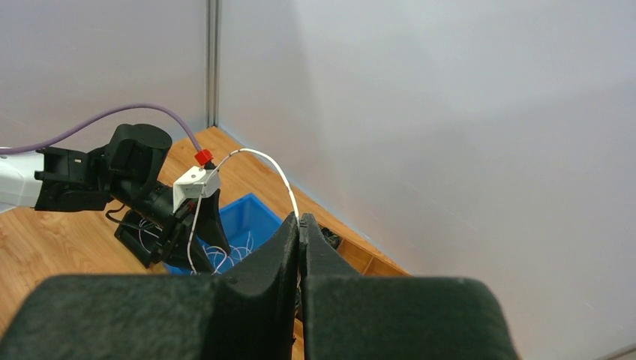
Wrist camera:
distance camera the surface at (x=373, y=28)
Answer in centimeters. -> 65.4 cm
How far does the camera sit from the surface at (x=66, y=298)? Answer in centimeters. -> 3.2 cm
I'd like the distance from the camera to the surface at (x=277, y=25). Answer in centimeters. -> 80.0 cm
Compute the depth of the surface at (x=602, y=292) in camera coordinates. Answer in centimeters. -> 58.9 cm
